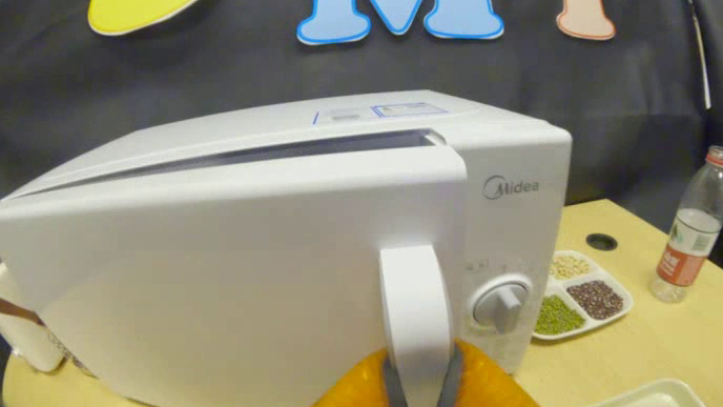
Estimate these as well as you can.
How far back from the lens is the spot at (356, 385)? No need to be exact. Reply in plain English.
About 10 cm.

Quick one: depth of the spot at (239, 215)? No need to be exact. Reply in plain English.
The spot at (239, 215) sits about 12 cm away.

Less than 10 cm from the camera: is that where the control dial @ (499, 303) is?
Nope.

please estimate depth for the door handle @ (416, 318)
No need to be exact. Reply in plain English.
I'd estimate 11 cm.

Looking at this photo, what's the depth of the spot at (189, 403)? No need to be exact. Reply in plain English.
21 cm or so.

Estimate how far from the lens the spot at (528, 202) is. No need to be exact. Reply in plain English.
Its depth is about 16 cm.

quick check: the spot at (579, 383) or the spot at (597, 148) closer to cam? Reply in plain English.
The spot at (579, 383) is the nearer one.

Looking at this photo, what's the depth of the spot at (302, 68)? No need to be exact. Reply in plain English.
Looks like 50 cm.

